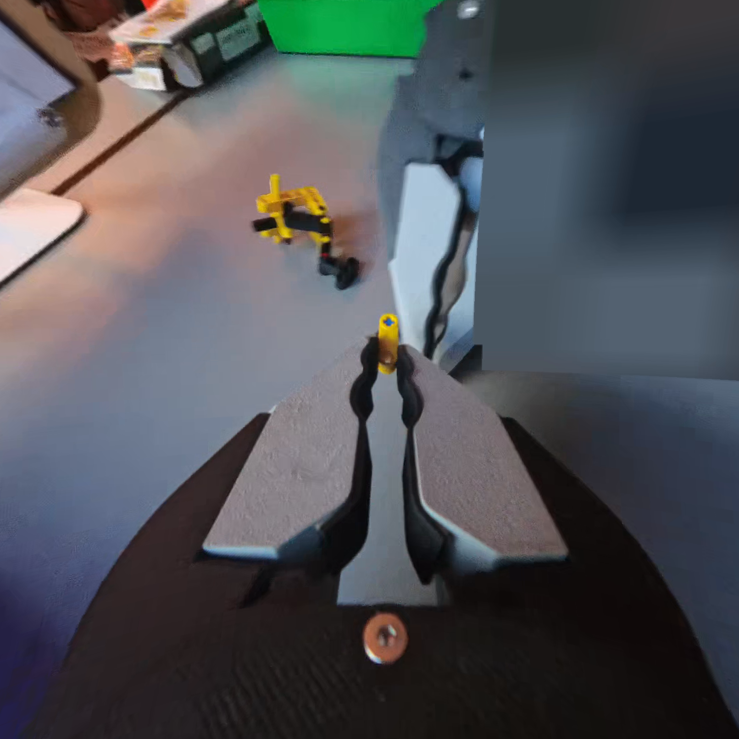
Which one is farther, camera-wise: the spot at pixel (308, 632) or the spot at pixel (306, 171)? the spot at pixel (306, 171)
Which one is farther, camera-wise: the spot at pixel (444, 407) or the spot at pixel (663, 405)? the spot at pixel (663, 405)
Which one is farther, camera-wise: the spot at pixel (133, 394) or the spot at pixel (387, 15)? the spot at pixel (387, 15)
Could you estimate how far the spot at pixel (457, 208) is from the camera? 0.158 m
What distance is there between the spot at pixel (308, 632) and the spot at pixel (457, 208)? 0.157 m
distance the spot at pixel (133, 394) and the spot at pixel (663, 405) 0.284 m
